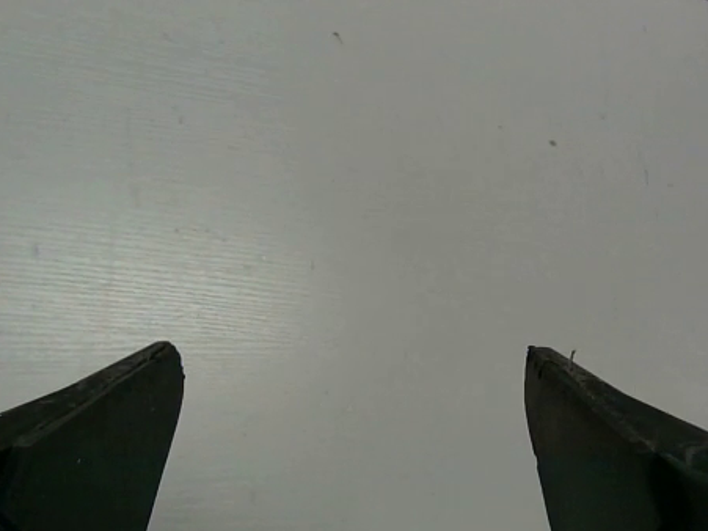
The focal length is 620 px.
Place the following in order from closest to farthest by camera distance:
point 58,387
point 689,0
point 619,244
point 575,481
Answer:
point 575,481 < point 58,387 < point 619,244 < point 689,0

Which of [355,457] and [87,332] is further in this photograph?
[355,457]

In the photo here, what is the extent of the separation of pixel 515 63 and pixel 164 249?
34.0cm

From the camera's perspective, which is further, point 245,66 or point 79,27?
point 245,66

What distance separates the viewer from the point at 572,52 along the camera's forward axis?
1.853 feet

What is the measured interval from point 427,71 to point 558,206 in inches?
6.13

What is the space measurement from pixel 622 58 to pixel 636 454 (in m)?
0.600

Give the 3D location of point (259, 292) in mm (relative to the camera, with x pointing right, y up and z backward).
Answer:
(-60, -18, -397)

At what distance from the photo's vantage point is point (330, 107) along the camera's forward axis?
0.449 m

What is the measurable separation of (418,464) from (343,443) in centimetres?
5.7

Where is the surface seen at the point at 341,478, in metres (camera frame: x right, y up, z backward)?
(-0.008, -0.136, -0.390)

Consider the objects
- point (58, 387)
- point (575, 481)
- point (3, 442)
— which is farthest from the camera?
point (58, 387)

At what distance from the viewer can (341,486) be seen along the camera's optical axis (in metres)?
0.389

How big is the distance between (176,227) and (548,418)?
1.003 feet

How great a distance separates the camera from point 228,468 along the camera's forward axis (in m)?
0.365

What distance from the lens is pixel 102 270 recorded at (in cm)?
36.3

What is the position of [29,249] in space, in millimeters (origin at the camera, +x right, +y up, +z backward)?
(-182, 9, -351)

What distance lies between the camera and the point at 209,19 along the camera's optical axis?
42.7 cm

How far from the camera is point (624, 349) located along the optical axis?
510 mm

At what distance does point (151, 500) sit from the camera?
0.133m

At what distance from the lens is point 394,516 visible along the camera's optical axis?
398 millimetres

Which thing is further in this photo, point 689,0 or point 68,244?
point 689,0

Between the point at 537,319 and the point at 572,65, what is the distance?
0.806 feet
